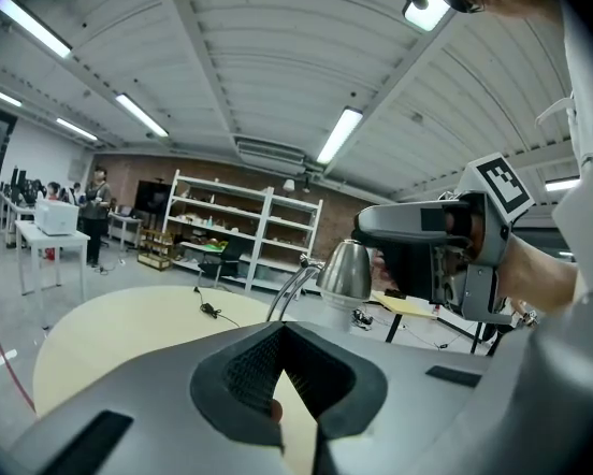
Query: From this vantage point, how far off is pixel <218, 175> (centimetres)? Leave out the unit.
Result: 335.6
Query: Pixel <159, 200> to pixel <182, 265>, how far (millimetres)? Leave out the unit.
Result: 1545
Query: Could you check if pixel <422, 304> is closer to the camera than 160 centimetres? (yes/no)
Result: no
